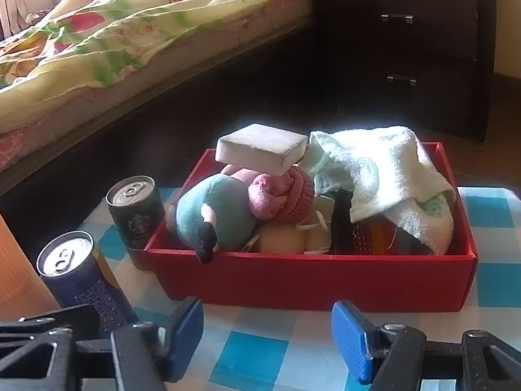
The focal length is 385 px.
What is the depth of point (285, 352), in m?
0.308
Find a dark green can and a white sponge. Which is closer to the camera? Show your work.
Dark green can: pixel (138, 215), depth: about 35.7 cm
White sponge: pixel (260, 147), depth: about 30.7 cm
Comparison: 30.7 < 35.7
Closer to the camera: white sponge
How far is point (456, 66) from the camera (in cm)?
87.8
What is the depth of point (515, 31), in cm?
99.0
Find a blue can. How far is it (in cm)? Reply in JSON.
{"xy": [78, 278], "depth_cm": 26.0}
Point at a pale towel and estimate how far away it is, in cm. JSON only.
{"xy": [386, 175], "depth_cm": 30.3}
